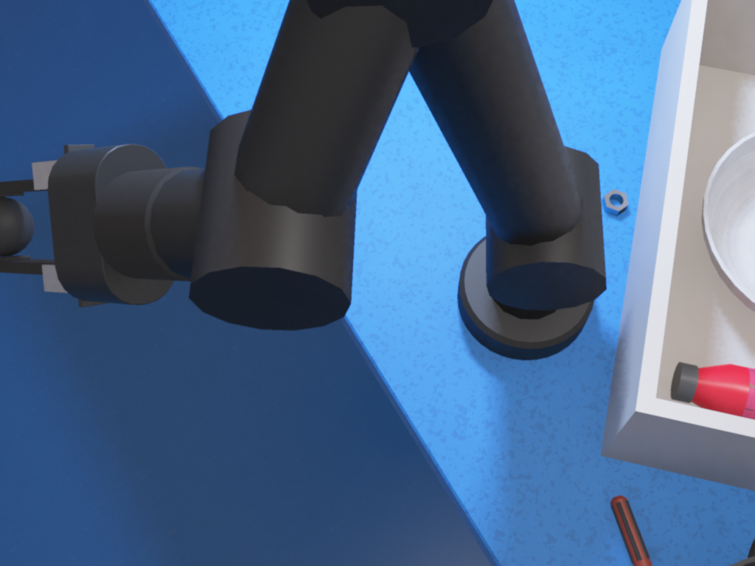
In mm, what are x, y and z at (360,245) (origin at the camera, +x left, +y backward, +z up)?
(15, -838, 33)

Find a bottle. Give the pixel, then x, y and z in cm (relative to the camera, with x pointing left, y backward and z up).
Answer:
(716,388), at (-25.7, -73.8, -8.0)

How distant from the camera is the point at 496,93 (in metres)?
0.504

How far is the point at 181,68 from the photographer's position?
1.919 meters

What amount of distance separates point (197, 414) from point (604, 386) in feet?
3.224

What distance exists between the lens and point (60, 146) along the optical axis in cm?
184.8

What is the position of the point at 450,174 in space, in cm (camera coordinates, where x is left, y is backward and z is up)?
(-6.5, -86.6, 9.7)

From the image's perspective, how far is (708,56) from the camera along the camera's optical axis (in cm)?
89.4

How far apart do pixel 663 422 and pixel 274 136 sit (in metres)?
0.352

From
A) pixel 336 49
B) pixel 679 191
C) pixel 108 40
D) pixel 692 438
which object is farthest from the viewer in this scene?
pixel 108 40

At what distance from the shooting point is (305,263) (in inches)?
18.54

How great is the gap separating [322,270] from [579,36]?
551 millimetres

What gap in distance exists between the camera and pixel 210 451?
160.1cm

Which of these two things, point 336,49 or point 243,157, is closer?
point 336,49

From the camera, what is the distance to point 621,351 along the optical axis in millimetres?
765

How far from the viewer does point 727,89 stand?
35.28 inches

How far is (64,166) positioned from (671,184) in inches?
16.87

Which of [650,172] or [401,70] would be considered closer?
[401,70]
